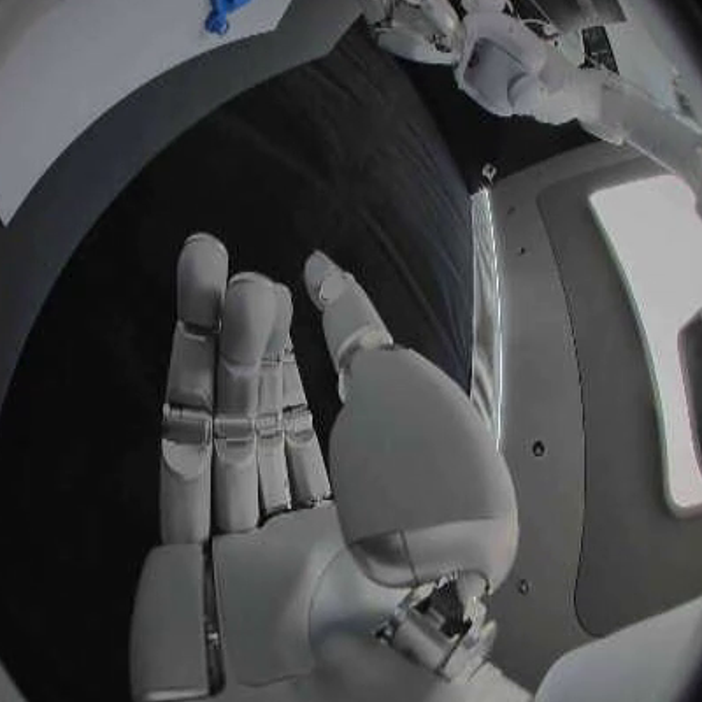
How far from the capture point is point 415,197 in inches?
54.01

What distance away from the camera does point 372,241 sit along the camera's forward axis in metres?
1.020

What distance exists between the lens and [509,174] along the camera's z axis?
2123 millimetres

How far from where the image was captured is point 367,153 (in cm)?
110.4

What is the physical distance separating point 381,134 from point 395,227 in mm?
558

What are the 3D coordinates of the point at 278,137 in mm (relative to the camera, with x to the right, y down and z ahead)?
(-257, -640, 726)

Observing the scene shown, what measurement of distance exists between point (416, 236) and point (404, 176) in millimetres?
344

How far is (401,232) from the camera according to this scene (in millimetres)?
1190

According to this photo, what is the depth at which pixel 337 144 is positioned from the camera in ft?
3.118

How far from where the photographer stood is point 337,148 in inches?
37.28

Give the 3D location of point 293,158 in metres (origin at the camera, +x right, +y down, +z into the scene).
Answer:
(-0.203, -0.581, 0.768)

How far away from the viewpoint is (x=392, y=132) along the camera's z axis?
4.352ft

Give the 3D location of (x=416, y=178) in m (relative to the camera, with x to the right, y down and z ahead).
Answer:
(0.460, -0.946, 1.443)

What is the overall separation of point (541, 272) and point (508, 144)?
1.328m

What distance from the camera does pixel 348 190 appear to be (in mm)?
958
